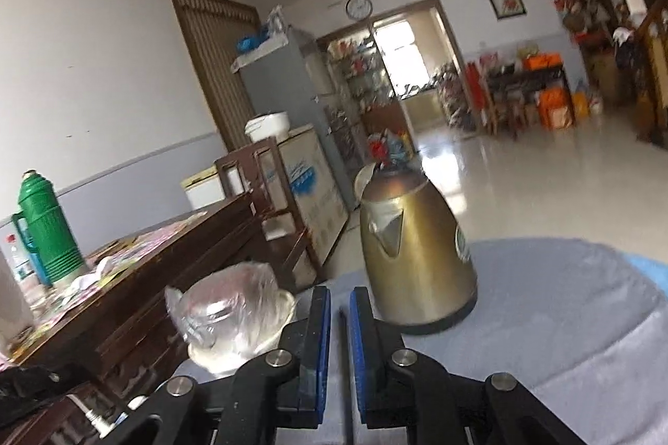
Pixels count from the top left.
Input: How wide is the brass-coloured kettle at [421, 274] from the gripper's point of view? Roughly is fine.
Output: 13 centimetres
Input: Say the depth of the grey cloth at [564, 316]. Roughly is fine.
Output: 30 centimetres
